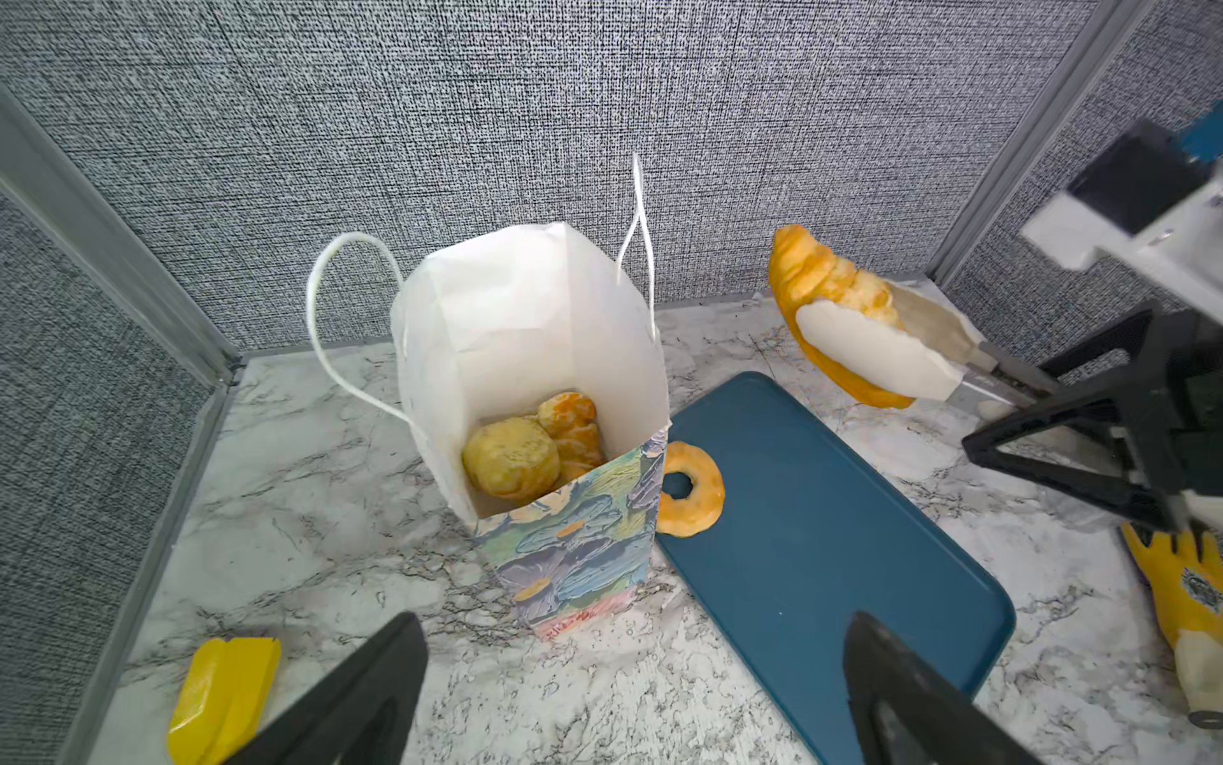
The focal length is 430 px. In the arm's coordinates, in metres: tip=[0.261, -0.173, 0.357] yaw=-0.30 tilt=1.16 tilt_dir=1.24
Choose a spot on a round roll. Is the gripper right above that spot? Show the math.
Round roll: at (510, 461)
Where the gripper would land: (596, 736)
Gap right in the image ≈ -0.074 m
Gap up in the image ≈ 0.149 m
Image right, in the arm's axes = (cos(yaw), sin(yaw)) = (cos(-0.30), sin(-0.30)) = (0.955, -0.296)
Image up, in the arm's axes = (-sin(yaw), cos(yaw)) = (0.296, 0.955)
Move = gap right · image right + gap up · image up = -0.074 · (0.955, -0.296) + 0.149 · (0.296, 0.955) = (-0.027, 0.164) m
Goal = tip + move = (0.261, -0.173) + (-0.027, 0.164) = (0.234, -0.009) m
Length of the move = √((-0.027)² + 0.164²) = 0.166 m
Lined up (within 0.02 m)? 0.166 ≥ 0.02, so no
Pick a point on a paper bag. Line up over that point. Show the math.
Paper bag: at (529, 317)
Where the gripper would land: (596, 736)
Gap right in the image ≈ -0.077 m
Gap up in the image ≈ 0.280 m
Image right, in the arm's axes = (cos(yaw), sin(yaw)) = (cos(-0.30), sin(-0.30)) = (0.955, -0.296)
Image up, in the arm's axes = (-sin(yaw), cos(yaw)) = (0.296, 0.955)
Move = gap right · image right + gap up · image up = -0.077 · (0.955, -0.296) + 0.280 · (0.296, 0.955) = (0.009, 0.290) m
Goal = tip + move = (0.261, -0.173) + (0.009, 0.290) = (0.270, 0.117) m
Length of the move = √(0.009² + 0.290²) = 0.290 m
Lined up already (within 0.02 m)? 0.290 ≥ 0.02, so no
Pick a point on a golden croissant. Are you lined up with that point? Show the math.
Golden croissant: at (820, 278)
Where the gripper would land: (596, 736)
Gap right in the image ≈ 0.124 m
Gap up in the image ≈ 0.198 m
Image right, in the arm's axes = (cos(yaw), sin(yaw)) = (cos(-0.30), sin(-0.30)) = (0.955, -0.296)
Image up, in the arm's axes = (-sin(yaw), cos(yaw)) = (0.296, 0.955)
Move = gap right · image right + gap up · image up = 0.124 · (0.955, -0.296) + 0.198 · (0.296, 0.955) = (0.177, 0.152) m
Goal = tip + move = (0.261, -0.173) + (0.177, 0.152) = (0.438, -0.021) m
Length of the move = √(0.177² + 0.152²) = 0.233 m
Lined up (within 0.02 m)? 0.233 ≥ 0.02, so no
